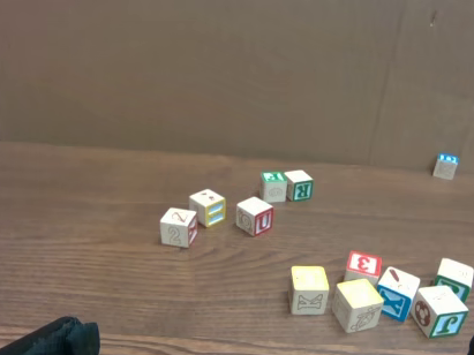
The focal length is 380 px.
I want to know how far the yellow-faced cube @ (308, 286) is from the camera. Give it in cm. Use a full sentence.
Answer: The estimated depth of the yellow-faced cube @ (308, 286) from the camera is 31.6 centimetres.
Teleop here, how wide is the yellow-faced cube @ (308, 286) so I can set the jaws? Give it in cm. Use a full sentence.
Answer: The real width of the yellow-faced cube @ (308, 286) is roughly 3.2 centimetres.
